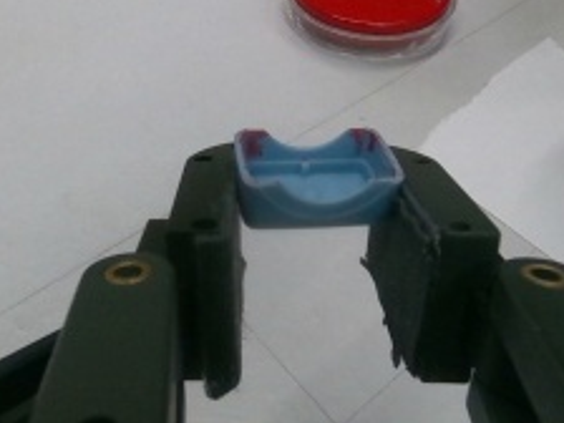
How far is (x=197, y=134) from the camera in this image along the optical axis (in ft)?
0.707

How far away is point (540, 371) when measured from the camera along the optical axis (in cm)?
6.6

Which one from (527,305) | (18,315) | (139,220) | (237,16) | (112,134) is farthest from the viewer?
(237,16)

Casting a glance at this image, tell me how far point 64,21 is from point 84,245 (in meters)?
0.131

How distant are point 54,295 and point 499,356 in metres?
0.137

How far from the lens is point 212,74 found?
0.781ft

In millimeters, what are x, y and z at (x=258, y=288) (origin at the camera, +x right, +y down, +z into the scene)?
(-8, 25, 174)

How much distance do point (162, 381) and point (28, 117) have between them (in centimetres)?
19.0

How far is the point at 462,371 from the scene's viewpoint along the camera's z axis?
0.299ft

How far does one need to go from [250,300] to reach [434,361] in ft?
0.290

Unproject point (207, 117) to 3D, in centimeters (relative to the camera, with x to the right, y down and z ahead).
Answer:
(-3.0, -3.8, 22.2)

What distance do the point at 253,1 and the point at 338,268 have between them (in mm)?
157

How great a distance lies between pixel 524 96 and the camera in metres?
0.238

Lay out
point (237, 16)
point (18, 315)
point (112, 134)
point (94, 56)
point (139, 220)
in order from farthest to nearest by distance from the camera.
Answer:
point (237, 16) > point (94, 56) > point (112, 134) > point (139, 220) > point (18, 315)

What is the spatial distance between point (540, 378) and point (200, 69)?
0.669 ft

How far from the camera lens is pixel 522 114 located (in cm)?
23.1

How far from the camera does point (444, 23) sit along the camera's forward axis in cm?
25.3

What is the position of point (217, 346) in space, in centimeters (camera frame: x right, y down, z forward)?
(-1.0, 2.1, 8.5)

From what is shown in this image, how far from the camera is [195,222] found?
86 millimetres

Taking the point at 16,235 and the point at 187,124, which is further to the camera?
the point at 187,124

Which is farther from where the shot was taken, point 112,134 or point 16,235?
point 112,134

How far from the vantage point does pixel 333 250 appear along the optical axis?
18.5cm

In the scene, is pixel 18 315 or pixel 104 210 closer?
pixel 18 315
